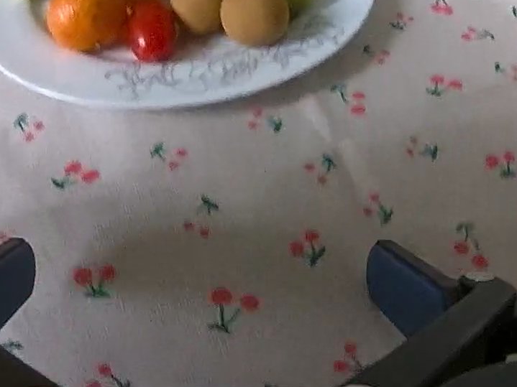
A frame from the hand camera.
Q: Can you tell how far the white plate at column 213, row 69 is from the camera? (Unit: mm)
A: 211 mm
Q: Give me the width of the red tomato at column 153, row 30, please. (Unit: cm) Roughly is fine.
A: 2 cm
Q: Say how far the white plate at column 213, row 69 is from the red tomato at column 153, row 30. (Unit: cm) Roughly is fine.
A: 3 cm
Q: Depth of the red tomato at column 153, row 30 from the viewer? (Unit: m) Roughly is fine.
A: 0.22 m
